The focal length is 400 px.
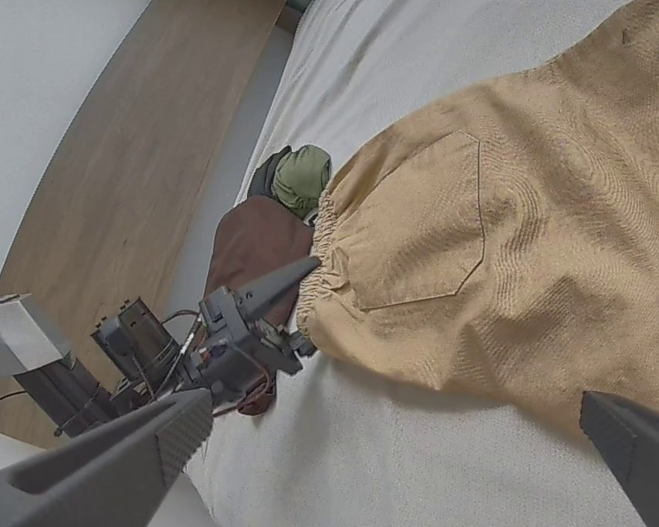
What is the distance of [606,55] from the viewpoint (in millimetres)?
185

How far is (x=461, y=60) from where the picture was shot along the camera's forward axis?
0.348 meters

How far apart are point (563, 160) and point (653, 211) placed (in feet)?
0.189

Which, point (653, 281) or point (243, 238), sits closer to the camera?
point (653, 281)

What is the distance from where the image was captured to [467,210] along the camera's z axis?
24.3 centimetres

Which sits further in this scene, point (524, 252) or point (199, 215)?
point (199, 215)

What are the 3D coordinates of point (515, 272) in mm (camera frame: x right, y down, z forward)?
(100, 7, 203)

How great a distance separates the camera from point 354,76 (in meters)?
0.595

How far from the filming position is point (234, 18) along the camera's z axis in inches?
45.54

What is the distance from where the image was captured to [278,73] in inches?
47.08

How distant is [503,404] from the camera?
0.722ft

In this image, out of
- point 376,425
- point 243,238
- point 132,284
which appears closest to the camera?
point 376,425

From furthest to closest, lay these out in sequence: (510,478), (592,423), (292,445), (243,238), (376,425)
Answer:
(243,238) > (292,445) > (376,425) > (510,478) > (592,423)

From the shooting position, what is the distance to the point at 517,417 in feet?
0.685

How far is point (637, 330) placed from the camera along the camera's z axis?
0.477 feet

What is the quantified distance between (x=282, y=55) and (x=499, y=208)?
1.211 metres

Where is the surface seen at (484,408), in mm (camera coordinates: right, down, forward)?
(92, 92, 231)

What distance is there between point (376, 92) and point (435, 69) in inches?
5.17

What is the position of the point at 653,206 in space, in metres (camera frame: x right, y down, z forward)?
(0.162, -0.024, 0.160)

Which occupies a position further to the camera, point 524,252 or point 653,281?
point 524,252

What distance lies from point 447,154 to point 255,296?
0.642 ft

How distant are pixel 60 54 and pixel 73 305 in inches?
28.02

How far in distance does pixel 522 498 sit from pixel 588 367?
87 mm
